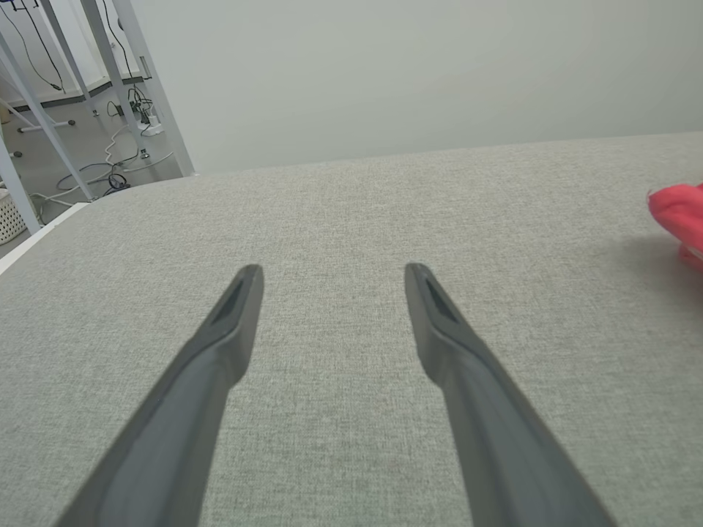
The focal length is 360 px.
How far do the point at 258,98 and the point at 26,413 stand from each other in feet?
1.731

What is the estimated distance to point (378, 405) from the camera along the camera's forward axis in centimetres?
16.7

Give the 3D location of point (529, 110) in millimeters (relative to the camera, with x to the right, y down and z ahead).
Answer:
(279, -240, 573)

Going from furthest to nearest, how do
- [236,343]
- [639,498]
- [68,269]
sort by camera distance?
[68,269] → [639,498] → [236,343]

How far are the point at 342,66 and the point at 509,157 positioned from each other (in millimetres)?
318

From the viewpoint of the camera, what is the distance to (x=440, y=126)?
592 mm

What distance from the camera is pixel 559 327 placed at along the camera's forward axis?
0.619ft

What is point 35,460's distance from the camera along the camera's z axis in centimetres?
15.7

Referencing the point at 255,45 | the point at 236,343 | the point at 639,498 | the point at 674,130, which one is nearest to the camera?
the point at 236,343

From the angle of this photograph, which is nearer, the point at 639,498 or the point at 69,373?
the point at 639,498

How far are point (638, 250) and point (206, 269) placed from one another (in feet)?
0.907

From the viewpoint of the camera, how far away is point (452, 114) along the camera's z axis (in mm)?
579

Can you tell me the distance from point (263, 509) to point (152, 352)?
110 millimetres

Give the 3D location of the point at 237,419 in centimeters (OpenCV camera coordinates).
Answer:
(-5.4, 7.4, 16.6)

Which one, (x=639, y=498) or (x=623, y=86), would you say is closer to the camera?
(x=639, y=498)

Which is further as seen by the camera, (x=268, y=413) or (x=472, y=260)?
(x=472, y=260)

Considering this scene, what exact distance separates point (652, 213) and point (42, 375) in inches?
14.14

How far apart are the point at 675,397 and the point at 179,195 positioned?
0.396m

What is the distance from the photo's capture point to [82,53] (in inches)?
83.58

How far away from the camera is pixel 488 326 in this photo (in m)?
0.192

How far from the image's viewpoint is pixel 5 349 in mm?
214

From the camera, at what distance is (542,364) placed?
6.88 inches

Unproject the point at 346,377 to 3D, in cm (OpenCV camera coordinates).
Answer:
(-0.3, 5.6, 17.8)
